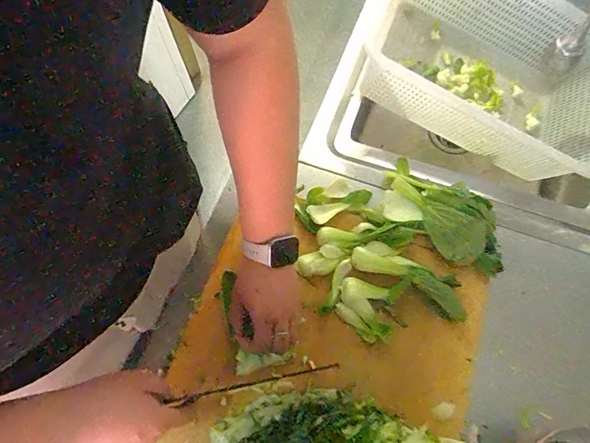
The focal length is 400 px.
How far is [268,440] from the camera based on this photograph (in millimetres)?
471

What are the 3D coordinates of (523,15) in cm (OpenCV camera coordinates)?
(44.4, -39.9, 76.8)

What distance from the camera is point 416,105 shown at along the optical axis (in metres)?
0.673

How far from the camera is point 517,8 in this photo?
75.6cm

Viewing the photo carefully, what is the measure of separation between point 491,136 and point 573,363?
1.459 feet

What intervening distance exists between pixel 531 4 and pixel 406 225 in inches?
20.07

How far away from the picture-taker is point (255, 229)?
19.87 inches

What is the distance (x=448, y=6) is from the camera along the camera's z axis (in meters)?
0.810

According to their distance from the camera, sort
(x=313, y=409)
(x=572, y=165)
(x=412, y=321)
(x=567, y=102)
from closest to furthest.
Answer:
(x=313, y=409) < (x=412, y=321) < (x=572, y=165) < (x=567, y=102)

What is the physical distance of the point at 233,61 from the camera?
1.462 ft

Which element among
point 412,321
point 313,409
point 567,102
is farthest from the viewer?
point 567,102

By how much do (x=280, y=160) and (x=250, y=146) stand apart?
0.041m

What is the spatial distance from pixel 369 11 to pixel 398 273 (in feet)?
1.711

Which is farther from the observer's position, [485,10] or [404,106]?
[485,10]

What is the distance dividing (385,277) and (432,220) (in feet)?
0.375

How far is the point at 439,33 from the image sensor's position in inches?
32.04

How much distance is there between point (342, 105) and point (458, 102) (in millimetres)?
218

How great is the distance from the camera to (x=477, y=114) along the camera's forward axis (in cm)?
63.6

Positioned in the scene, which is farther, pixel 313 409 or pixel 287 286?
pixel 287 286

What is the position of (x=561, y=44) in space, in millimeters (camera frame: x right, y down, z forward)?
(425, -282, 631)

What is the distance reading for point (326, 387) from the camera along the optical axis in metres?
0.523

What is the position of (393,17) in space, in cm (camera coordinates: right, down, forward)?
(20.3, -42.1, 81.8)

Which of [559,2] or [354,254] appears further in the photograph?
[559,2]
